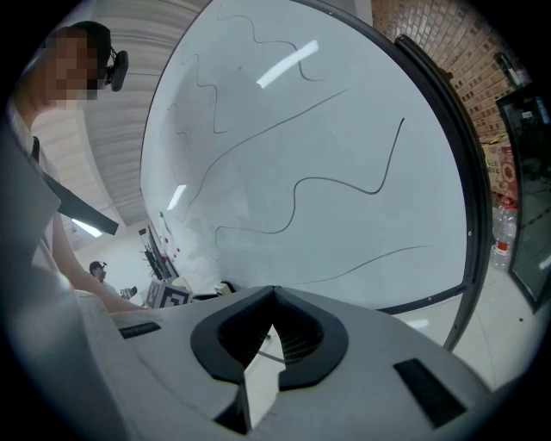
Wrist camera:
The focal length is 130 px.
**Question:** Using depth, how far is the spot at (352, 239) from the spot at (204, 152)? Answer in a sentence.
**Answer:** It's about 31.8 cm.

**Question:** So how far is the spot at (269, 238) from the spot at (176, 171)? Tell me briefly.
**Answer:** Straight line: 35.6 cm.

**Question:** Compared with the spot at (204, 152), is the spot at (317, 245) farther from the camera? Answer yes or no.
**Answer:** no

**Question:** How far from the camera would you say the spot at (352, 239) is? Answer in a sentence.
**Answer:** It's roughly 15.7 cm from the lens.

